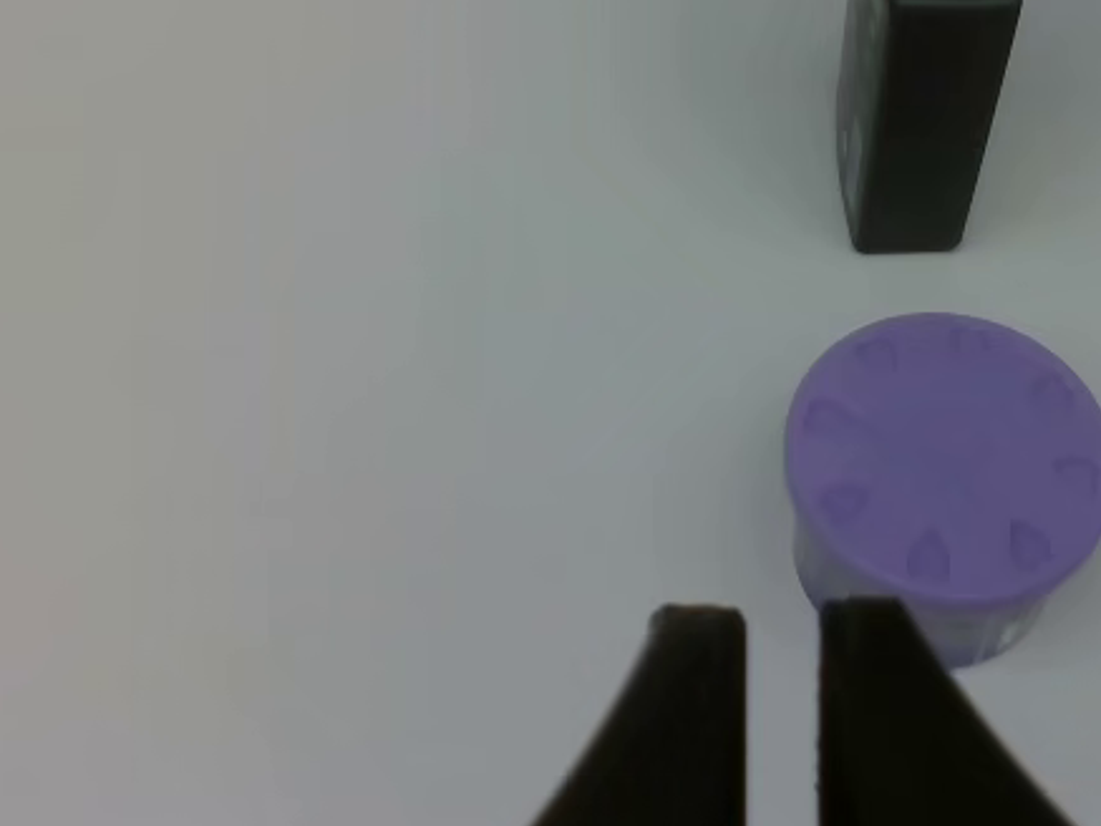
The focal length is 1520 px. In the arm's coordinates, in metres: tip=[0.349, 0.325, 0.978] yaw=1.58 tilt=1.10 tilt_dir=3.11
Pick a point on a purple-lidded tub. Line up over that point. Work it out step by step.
Purple-lidded tub: pixel (953, 462)
Where the gripper would land: below the image
Offset right in the image ≈ 0.059 m
Offset up in the image ≈ 0.135 m
Image right, in the arm's axes = (cos(yaw), sin(yaw)) = (cos(1.58), sin(1.58)) = (-0.009, 1.000)
Image up, in the arm's axes = (-sin(yaw), cos(yaw)) = (-1.000, -0.009)
Move = offset right * image right + offset up * image up = 0.059 * (-0.009, 1.000) + 0.135 * (-1.000, -0.009) = (-0.136, 0.058) m
Goal = tip + move = (0.349, 0.325) + (-0.136, 0.058) = (0.213, 0.383) m
Distance to move = sqrt((-0.136)^2 + 0.058^2) = 0.148 m
Lined up already (within 0.02 m)? 0.148 >= 0.02, so no
